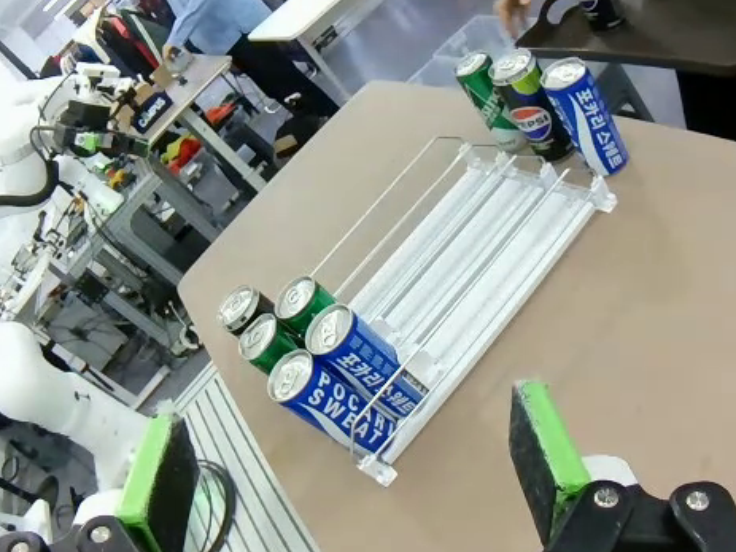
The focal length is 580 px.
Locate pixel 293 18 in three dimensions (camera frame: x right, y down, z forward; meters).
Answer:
(-0.292, -0.975, 2.035)

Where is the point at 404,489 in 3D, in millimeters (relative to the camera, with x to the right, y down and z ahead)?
(34, 205, 530)

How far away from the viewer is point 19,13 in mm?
3686

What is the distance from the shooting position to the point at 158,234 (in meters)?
2.99

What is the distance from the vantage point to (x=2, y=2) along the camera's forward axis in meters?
3.50

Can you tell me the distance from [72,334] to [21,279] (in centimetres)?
93.7

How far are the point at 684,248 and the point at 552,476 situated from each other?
475 mm

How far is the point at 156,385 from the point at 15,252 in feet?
3.33

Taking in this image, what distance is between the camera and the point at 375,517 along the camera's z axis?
529mm

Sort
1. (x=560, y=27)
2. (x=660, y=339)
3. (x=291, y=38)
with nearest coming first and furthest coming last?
(x=660, y=339) → (x=560, y=27) → (x=291, y=38)

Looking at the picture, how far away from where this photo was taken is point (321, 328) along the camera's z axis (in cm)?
51.2

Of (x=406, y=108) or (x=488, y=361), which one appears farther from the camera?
(x=406, y=108)

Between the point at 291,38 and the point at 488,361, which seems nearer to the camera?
the point at 488,361

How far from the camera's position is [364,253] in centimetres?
80.2

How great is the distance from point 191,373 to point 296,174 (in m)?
1.96

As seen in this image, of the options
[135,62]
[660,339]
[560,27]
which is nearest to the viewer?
[660,339]

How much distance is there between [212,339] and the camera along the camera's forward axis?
91.5 cm

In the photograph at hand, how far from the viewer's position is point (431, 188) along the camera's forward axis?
0.80 meters

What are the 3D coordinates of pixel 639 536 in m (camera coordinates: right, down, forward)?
(0.049, 0.048, 0.089)

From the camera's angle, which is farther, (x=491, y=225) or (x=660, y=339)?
(x=491, y=225)

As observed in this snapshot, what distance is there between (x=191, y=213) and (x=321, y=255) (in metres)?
2.06

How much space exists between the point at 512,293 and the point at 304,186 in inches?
22.13

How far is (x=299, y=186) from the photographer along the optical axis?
1.06m
